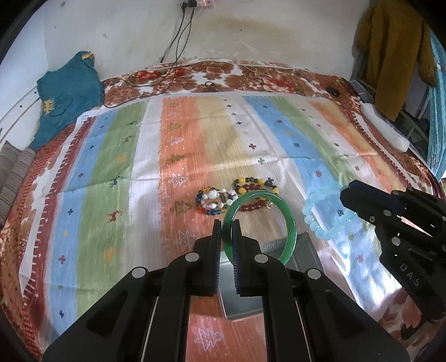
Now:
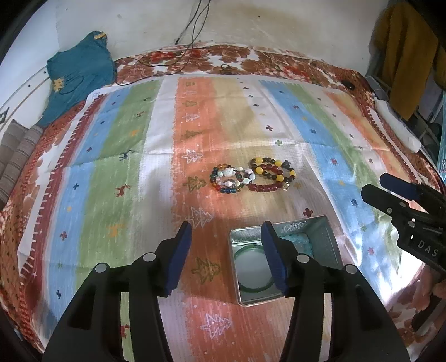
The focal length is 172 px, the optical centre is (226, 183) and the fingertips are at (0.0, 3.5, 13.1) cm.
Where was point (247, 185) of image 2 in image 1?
[231, 206]
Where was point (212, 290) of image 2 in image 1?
[203, 307]
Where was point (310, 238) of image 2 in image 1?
[295, 254]
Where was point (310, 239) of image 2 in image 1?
[294, 256]
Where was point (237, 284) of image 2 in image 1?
[221, 300]
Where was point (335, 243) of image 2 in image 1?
[317, 256]
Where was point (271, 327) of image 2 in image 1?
[261, 338]
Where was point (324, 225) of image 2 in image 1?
[307, 240]
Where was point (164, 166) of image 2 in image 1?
[152, 192]
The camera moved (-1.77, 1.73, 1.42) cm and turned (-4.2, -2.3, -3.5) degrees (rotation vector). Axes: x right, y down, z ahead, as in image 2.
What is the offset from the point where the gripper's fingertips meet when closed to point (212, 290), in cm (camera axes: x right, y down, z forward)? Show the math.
In image 1: (203, 307)
Lens distortion: too large to triangulate
Estimated depth ≈ 19.8 cm
Right of the camera ≈ -1.8 cm
Down from the camera ≈ 14.4 cm
From the fingertips = (right, down, depth) - fingertips = (-1.8, 14.4, 19.8) - (0.0, 3.5, 13.1) = (-1.8, 10.9, 6.7) cm
Would closing now pinch that exact spot? no
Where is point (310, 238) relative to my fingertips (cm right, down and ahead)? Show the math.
In image 1: (295, 254)
Lens distortion: too large to triangulate
Estimated depth ≈ 23.7 cm
Right of the camera ≈ 13.3 cm
Down from the camera ≈ 8.6 cm
From the fingertips = (right, down, depth) - fingertips = (13.3, 8.6, 23.7) - (0.0, 3.5, 13.1) = (13.3, 5.1, 10.6) cm
Would closing now pinch that exact spot? no
